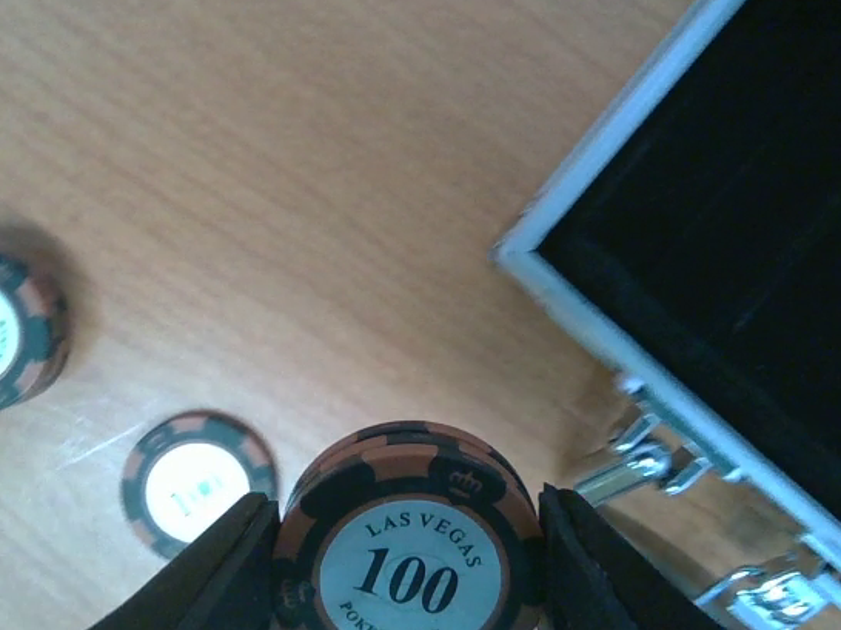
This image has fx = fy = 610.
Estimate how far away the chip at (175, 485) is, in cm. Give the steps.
Actual size ~ 4.0 cm
Opposite edges: (126, 514), (257, 438)
Size in pixels = sqrt((257 - 126)**2 + (514 - 438)**2) = 151 px
Distance = focal length * actual size / size in pixels = 610 * 4.0 / 151 = 16.2 cm
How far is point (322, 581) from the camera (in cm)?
8.4
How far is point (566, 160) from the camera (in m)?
0.151
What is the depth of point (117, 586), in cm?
16.0
